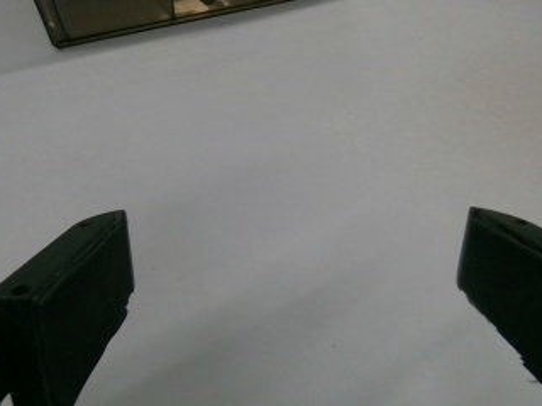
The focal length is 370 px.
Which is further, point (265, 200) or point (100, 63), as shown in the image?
point (100, 63)

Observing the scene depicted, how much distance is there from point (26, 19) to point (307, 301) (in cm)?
27.7

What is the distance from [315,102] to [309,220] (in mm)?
86

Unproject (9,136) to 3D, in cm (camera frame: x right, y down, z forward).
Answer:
(-13.3, -3.4, 18.1)

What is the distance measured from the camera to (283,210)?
0.165m

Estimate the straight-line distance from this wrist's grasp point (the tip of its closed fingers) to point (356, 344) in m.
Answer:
0.052

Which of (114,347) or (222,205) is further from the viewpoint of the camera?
(222,205)

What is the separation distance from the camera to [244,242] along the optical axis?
0.501ft

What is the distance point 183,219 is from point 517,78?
0.236 meters

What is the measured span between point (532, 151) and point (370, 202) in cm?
10.3

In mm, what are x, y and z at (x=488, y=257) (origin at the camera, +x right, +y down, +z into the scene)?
(49, 12, 85)

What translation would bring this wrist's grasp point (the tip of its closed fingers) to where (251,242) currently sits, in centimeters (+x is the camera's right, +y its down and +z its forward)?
(-1.3, 0.9, 3.9)

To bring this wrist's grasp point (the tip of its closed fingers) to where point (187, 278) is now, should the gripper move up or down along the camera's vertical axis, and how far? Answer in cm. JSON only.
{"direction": "down", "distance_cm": 2.2}

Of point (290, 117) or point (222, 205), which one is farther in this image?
point (290, 117)

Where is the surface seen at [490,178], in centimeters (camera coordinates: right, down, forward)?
(10.9, -1.2, 18.6)

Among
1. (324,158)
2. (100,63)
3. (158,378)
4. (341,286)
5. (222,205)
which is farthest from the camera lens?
(100,63)

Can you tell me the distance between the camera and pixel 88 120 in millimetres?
192

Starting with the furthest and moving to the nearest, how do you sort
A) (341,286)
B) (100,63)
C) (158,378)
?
(100,63) → (341,286) → (158,378)

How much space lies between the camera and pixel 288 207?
0.544ft

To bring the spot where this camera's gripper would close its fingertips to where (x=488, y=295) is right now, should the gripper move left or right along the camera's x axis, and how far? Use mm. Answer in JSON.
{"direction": "right", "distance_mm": 45}

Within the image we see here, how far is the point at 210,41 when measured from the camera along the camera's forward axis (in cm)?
25.0

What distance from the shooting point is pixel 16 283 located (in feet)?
0.196

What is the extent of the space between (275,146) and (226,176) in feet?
0.108

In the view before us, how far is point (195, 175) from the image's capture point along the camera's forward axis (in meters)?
0.174

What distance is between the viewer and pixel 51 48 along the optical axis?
232 millimetres

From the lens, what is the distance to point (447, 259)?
154 mm

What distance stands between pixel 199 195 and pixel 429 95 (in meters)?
0.156
